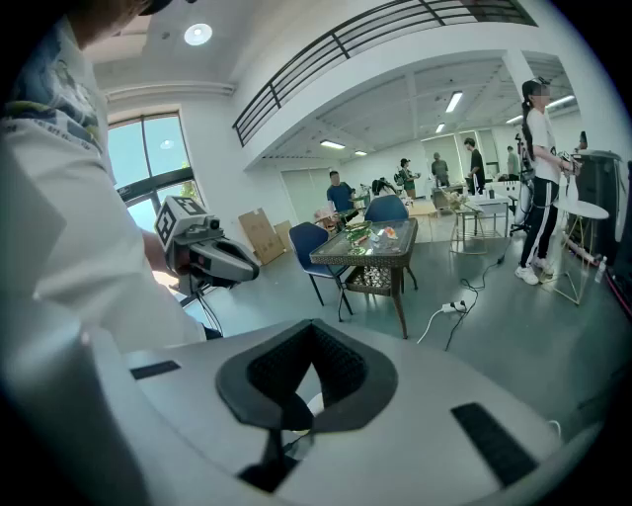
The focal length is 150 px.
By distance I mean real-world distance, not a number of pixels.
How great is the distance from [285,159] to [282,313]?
15.586 feet

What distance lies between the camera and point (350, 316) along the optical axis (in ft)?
4.014

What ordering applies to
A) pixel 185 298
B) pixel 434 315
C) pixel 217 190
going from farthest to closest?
pixel 217 190 > pixel 185 298 > pixel 434 315

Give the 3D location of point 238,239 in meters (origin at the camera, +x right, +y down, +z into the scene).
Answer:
(-1.814, -0.226, 3.361)

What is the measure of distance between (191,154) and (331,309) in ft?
13.591

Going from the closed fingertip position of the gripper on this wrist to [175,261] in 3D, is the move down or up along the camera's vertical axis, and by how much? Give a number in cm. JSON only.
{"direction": "up", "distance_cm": 3.3}

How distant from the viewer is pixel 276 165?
421.2cm

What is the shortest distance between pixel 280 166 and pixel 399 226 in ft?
14.779

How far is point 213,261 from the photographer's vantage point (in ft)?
0.612

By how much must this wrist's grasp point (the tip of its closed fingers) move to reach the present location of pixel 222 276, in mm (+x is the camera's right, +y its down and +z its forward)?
(-124, -14, 86)

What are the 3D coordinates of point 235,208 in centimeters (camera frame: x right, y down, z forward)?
(-190.8, -99.8, 332.3)

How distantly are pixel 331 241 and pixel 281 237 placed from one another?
324.4 cm

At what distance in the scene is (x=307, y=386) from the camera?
803 mm

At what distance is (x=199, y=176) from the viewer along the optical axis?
2.670 metres

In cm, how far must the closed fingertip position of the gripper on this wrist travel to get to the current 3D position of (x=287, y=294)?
198.9

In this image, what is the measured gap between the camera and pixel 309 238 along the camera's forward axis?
1.459 metres

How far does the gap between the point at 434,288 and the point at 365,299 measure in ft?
2.150

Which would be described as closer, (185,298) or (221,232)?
(221,232)

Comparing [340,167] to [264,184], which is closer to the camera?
[264,184]

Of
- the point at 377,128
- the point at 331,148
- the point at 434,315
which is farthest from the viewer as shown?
the point at 331,148

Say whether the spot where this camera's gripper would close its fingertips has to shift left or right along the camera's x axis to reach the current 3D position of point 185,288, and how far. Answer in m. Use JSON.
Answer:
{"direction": "left", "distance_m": 0.223}

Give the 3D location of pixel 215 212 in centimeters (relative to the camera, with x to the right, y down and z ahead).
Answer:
(-223.1, -82.0, 299.1)

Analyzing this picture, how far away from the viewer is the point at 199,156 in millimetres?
2595

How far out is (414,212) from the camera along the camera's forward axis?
185.3 cm

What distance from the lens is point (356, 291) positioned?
103.6 centimetres

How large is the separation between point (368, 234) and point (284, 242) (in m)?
3.489

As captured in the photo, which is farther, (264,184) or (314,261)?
(264,184)
